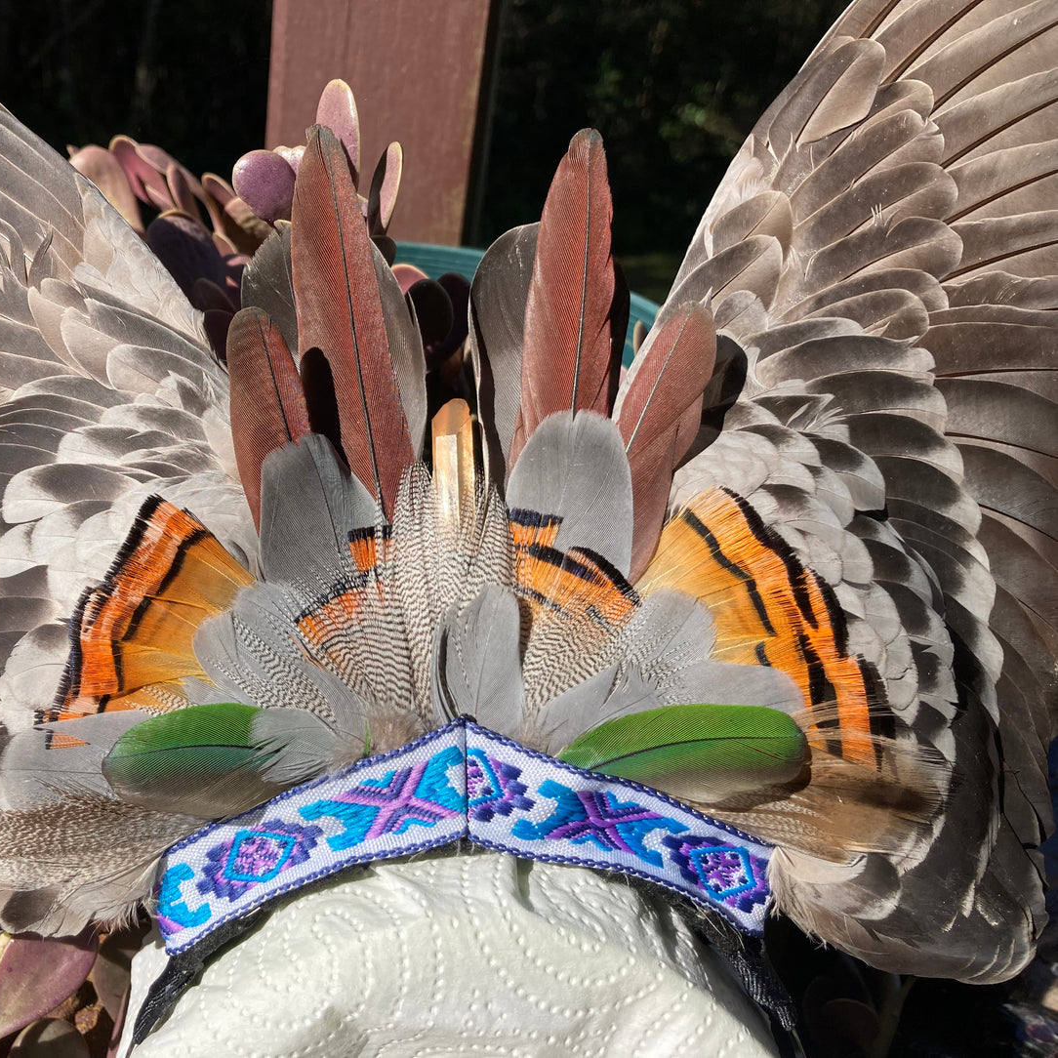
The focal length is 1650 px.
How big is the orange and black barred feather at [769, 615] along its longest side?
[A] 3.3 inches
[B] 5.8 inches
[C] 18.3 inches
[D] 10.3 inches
[A]
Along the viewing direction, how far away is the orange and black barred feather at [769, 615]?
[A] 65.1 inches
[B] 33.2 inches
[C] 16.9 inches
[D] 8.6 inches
[C]
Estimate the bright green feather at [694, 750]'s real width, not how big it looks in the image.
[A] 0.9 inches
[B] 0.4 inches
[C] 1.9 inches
[A]
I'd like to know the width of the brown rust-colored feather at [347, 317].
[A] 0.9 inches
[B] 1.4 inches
[A]
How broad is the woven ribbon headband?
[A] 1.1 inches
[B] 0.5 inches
[A]
